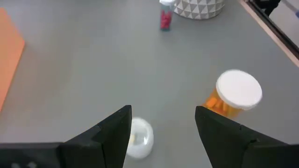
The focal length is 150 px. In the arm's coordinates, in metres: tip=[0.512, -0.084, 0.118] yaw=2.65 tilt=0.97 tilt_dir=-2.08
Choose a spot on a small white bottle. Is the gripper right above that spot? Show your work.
Small white bottle: pixel (139, 136)
Spot straight below the gripper: (158, 146)
Error right in the image ≈ -0.020 m
Error up in the image ≈ -0.007 m (measured parallel to the ground, though from here the point appears above the landing spot)
Image right, in the arm's axes = (cos(yaw), sin(yaw)) = (cos(2.65), sin(2.65)) = (-0.882, 0.472)
Image up, in the arm's axes = (-sin(yaw), cos(yaw)) = (-0.472, -0.882)
Move = error right × image right + error up × image up = -0.020 × (-0.882, 0.472) + (-0.007) × (-0.472, -0.882) = (0.021, -0.003) m
Target = tip + move = (0.512, -0.084) + (0.021, -0.003) = (0.533, -0.087) m
Distance to move = √(0.021² + (-0.003)²) = 0.021 m
Lined up (within 0.02 m)? 0.021 ≥ 0.02, so no
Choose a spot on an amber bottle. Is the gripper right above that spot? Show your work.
Amber bottle: pixel (234, 95)
Spot straight below the gripper: (158, 146)
Error right in the image ≈ 0.077 m
Error up in the image ≈ 0.034 m
Image right, in the arm's axes = (cos(yaw), sin(yaw)) = (cos(2.65), sin(2.65)) = (-0.882, 0.472)
Image up, in the arm's axes = (-sin(yaw), cos(yaw)) = (-0.472, -0.882)
Move = error right × image right + error up × image up = 0.077 × (-0.882, 0.472) + 0.034 × (-0.472, -0.882) = (-0.084, 0.006) m
Target = tip + move = (0.512, -0.084) + (-0.084, 0.006) = (0.428, -0.078) m
Distance to move = √((-0.084)² + 0.006²) = 0.084 m
Lined up (within 0.02 m)? 0.084 ≥ 0.02, so no
